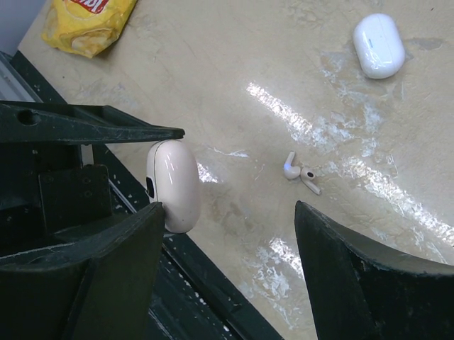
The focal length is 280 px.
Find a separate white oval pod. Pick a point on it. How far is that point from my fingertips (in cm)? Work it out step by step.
Where the fingertips would meet: pixel (230, 207), depth ~ 14.9 cm
Separate white oval pod: pixel (378, 44), depth ~ 27.2 cm
Ahead = object depth - fingertip depth = 27.2 - 14.9 = 12.3 cm
Right of the fingertips ~ 14.5 cm
Down from the fingertips ~ -14.6 cm
Distance = sqrt(ahead**2 + right**2 + down**2) = sqrt(12.3**2 + 14.5**2 + (-14.6)**2) = 24.0 cm
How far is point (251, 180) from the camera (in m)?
0.33
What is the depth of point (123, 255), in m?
0.09
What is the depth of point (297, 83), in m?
0.32
